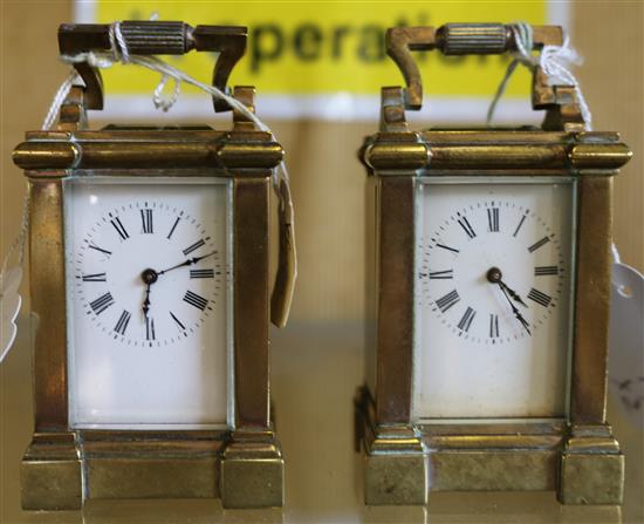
To fit around the miniature carriage clock near <151, 295>, the fingers should spread 2 inches.
The real width of the brass clock case near <151, 156> is roughly 2 inches.
The span of the brass top molding near <493, 154> along its longest direction is 2 inches.
From where the picture was taken, the brass clock case near <151, 156> is about 10 inches away.
